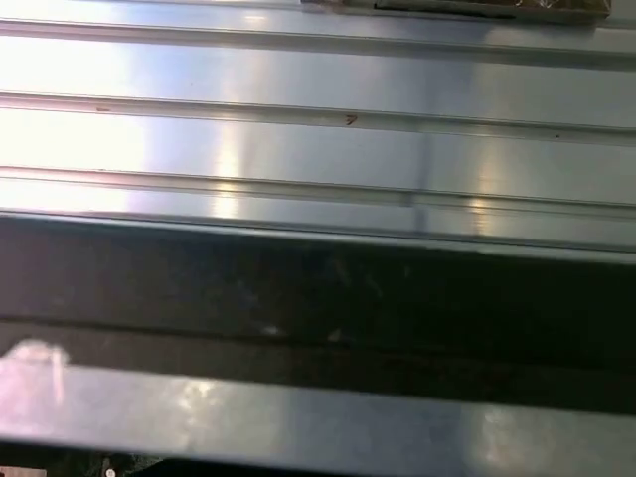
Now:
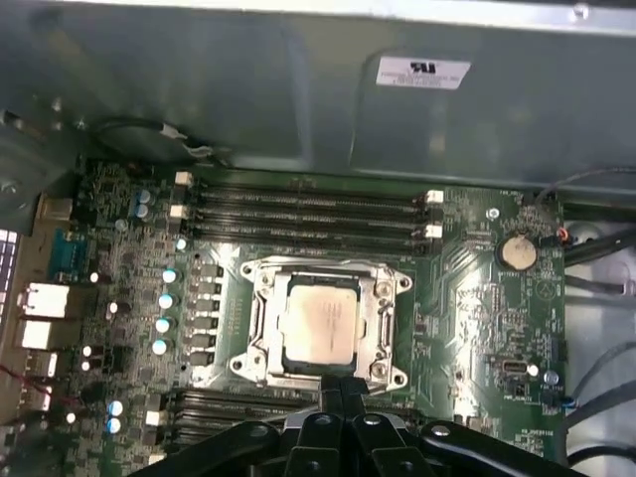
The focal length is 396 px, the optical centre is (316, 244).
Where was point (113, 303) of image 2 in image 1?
[110, 469]
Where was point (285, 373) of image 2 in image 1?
out of view
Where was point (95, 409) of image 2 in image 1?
out of view
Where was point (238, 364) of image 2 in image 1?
out of view
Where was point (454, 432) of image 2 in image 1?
on the gripper
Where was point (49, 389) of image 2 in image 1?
out of view
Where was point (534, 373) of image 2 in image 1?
out of view
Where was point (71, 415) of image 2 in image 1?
out of view
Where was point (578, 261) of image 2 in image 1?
out of view
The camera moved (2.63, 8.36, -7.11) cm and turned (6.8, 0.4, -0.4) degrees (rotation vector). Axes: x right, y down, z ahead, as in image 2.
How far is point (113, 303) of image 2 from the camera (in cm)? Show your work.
Match in image 1: (110, 469)
Lens distortion: small
Without the rotation = (110, 469) rotated by (-6.8, -0.4, 0.4) degrees = (88, 535)
Shift in y = 535 - 303 = 232 px
Pixels from centre = 535 - 244 = 291 px
Depth = (focal length * move down - pixels from centre * move ahead) / shift = (396 * 8.36 - 291 * (-7.11)) / 232 = (3310.56 - (-2069.01)) / 232 = 5379.57 / 232 = 23.2 cm
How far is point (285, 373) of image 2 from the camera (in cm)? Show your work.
Match in image 1: out of view, so can't triangulate
Depth by eye ≈ 23.1 cm
